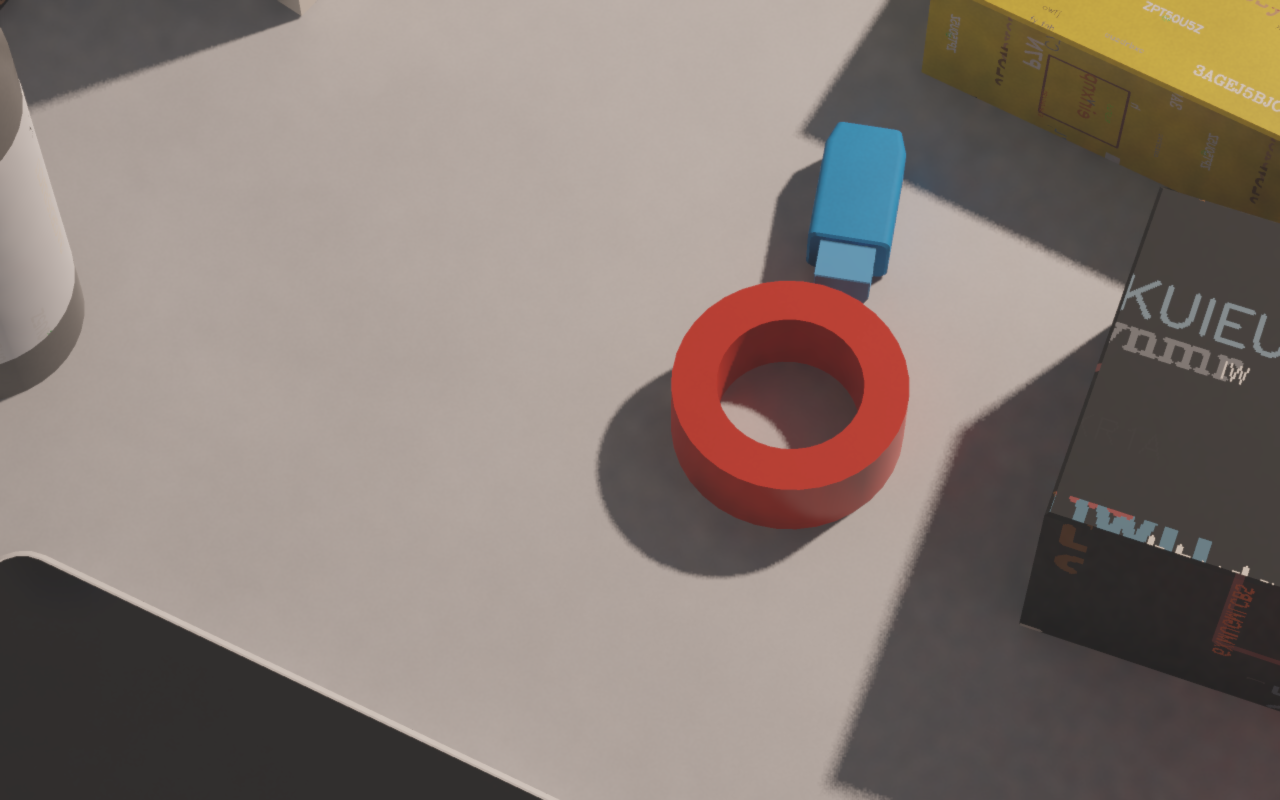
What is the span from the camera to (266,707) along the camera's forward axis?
68.8 centimetres

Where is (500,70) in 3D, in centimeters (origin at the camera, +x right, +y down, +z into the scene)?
(-3.3, -7.7, 77.4)

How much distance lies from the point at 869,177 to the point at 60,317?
183 millimetres

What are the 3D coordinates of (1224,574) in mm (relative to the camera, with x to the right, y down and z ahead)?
(116, 35, 652)

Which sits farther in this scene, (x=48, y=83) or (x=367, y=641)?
(x=48, y=83)

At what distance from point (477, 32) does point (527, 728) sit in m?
0.178

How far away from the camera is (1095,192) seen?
75.8 cm

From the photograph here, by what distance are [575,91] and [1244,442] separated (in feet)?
0.627

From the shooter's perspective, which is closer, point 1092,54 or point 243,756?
point 243,756

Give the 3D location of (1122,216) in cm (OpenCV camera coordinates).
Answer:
(11.0, -4.2, 75.4)

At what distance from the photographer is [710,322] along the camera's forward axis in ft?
2.361

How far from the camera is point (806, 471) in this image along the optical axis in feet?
2.304

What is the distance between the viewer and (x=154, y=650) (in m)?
0.695

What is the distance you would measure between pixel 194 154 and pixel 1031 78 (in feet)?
0.635

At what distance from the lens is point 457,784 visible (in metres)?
0.680

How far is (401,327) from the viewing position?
0.741 m

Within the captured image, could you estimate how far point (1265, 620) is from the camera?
66.3 cm

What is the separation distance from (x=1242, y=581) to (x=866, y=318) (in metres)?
0.111

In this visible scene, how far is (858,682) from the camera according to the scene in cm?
69.9

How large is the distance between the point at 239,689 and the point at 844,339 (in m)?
0.151

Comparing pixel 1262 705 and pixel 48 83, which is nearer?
pixel 1262 705
